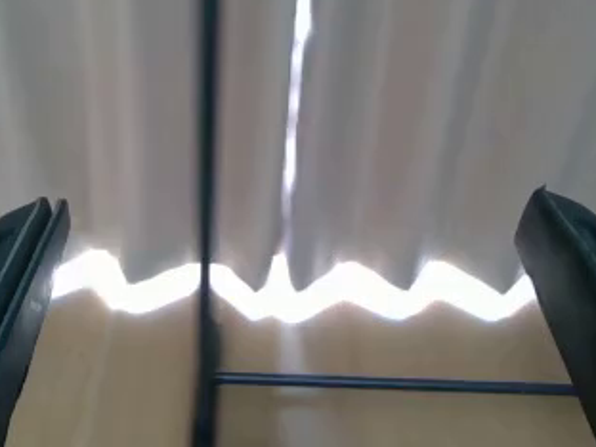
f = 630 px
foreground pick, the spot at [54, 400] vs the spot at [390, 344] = the spot at [54, 400]
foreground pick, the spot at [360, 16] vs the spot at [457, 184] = the spot at [360, 16]
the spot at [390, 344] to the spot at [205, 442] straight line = 0.355 metres
